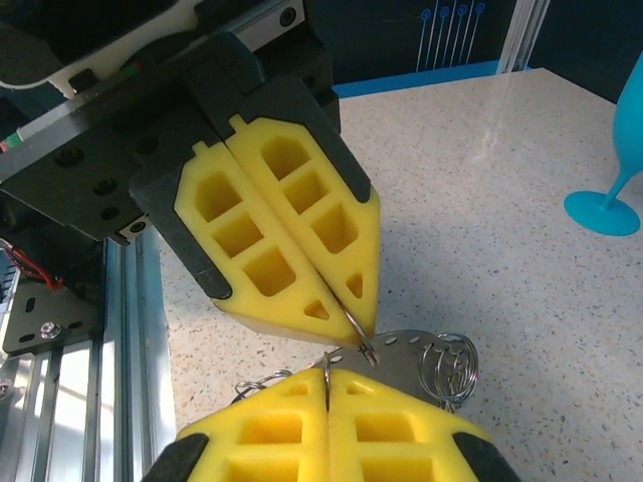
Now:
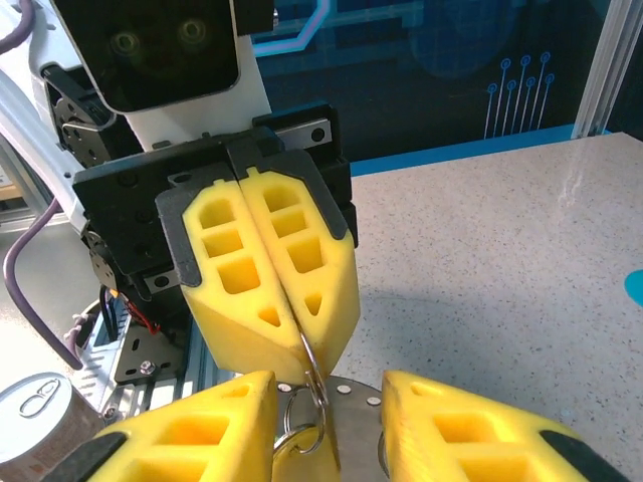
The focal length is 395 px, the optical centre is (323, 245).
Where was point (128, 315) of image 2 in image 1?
[15, 272]
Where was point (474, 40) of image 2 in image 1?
out of view
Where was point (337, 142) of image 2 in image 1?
moved
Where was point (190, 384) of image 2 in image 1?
[111, 344]
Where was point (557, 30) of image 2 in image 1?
out of view
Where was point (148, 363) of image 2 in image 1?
[50, 324]
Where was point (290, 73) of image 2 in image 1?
out of view
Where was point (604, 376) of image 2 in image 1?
[558, 291]
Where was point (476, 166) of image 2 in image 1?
[412, 97]
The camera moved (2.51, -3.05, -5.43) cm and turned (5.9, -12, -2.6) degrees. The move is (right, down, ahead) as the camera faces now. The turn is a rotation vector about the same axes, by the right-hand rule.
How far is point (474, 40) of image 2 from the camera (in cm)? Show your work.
In image 1: out of view, so can't triangulate
Estimated depth ~ 64.9 cm
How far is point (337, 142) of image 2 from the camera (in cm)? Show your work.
In image 1: it moved, so can't triangulate
Estimated depth ~ 16.8 cm
